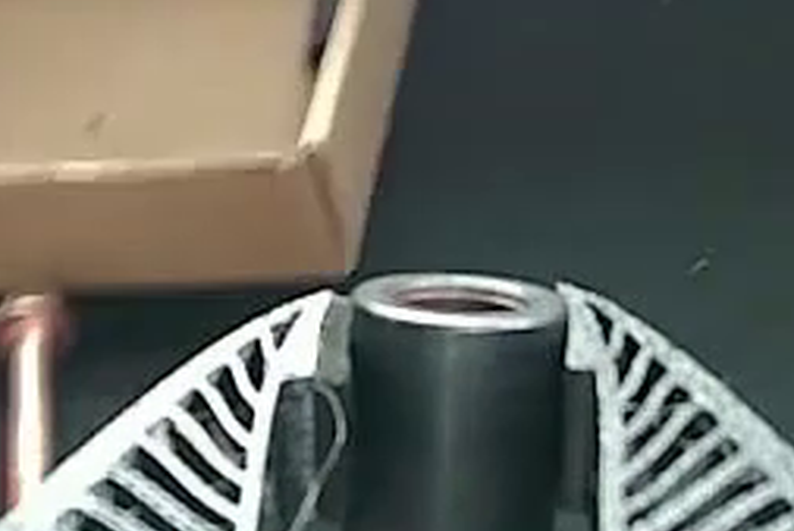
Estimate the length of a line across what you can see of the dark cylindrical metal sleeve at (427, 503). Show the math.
Real size ≈ 1.8 cm
Edges: (348, 499), (558, 510)
Size in the image = √((558 - 348)² + (510 - 499)²) = 210 px
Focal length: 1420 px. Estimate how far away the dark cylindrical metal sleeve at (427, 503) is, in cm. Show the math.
Distance = focal length · real size / size in the image = 1420 · 1.8 / 210 = 12.2 cm
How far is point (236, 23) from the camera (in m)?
0.439
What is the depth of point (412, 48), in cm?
43.1
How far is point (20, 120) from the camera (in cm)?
41.6
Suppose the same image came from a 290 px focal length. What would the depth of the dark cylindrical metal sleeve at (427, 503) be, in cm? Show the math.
Distance = focal length · real size / size in the image = 290 · 1.8 / 210 = 2.5 cm
